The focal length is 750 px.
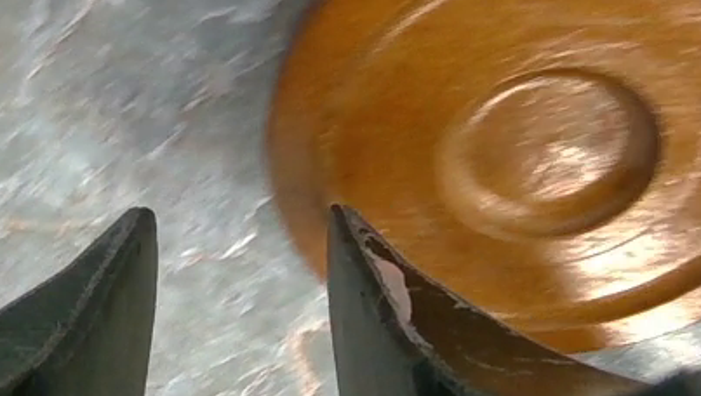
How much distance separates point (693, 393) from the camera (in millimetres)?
37

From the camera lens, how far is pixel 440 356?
8.0cm

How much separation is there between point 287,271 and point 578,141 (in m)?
0.072

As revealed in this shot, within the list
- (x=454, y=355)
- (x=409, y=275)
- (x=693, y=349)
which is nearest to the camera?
(x=454, y=355)

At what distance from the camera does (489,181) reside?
0.156 meters

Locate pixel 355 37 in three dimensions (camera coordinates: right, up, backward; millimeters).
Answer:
(1, 29, -134)

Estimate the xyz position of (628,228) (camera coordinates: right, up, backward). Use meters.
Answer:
(0.055, -0.006, -0.162)

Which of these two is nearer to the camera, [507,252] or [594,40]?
[594,40]

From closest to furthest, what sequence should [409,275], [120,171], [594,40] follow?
[409,275]
[594,40]
[120,171]

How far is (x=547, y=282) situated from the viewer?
171 mm

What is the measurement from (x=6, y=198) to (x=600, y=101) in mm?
130

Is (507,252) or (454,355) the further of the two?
(507,252)

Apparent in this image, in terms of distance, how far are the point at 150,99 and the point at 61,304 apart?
68 millimetres

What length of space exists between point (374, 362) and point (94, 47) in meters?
0.090

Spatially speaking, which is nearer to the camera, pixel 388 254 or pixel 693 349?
pixel 388 254

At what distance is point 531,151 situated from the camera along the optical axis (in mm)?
152

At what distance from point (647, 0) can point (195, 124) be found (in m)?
0.087

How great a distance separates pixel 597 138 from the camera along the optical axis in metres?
0.150

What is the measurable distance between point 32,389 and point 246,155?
0.100 metres

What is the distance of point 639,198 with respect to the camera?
0.157 meters

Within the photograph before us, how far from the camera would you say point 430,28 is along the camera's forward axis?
0.433ft

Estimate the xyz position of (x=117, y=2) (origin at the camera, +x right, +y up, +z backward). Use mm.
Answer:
(-44, 37, -137)

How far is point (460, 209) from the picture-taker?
159mm
